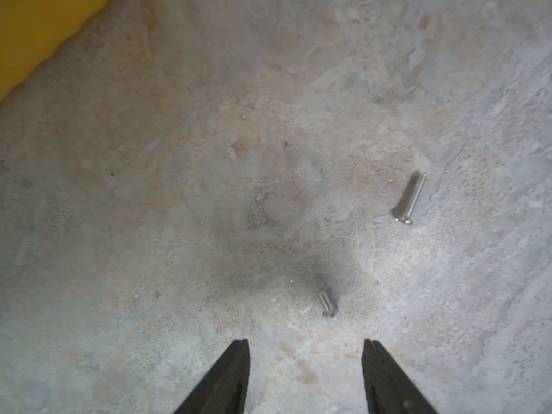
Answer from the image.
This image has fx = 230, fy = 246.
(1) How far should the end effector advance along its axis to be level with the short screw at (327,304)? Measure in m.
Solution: Approx. 0.024 m.
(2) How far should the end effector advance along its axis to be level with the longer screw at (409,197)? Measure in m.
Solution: Approx. 0.035 m.
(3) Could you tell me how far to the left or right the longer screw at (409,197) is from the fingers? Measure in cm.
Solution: Should be 4.6 cm right.
